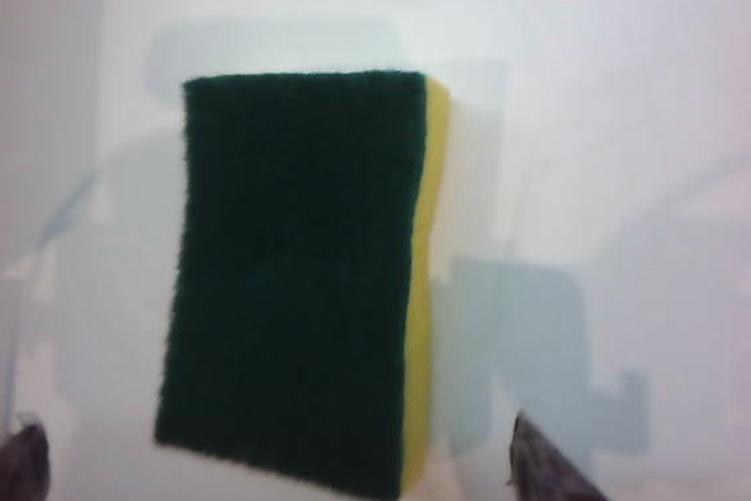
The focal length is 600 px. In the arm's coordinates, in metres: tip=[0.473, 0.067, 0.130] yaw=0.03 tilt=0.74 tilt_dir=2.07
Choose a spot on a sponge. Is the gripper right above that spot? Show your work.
Sponge: pixel (295, 375)
Where the gripper would land: (391, 364)
Offset right in the image ~ -0.025 m
Offset up in the image ~ -0.005 m
Image right, in the arm's axes = (cos(yaw), sin(yaw)) = (cos(0.03), sin(0.03)) = (1.000, 0.030)
Image up, in the arm's axes = (-sin(yaw), cos(yaw)) = (-0.030, 1.000)
Move = offset right * image right + offset up * image up = -0.025 * (1.000, 0.030) + (-0.005) * (-0.030, 1.000) = (-0.025, -0.006) m
Target = tip + move = (0.473, 0.067) + (-0.025, -0.006) = (0.448, 0.061) m
Distance to move = sqrt((-0.025)**2 + (-0.006)**2) = 0.026 m
Lined up (within 0.02 m)? 0.026 >= 0.02, so no
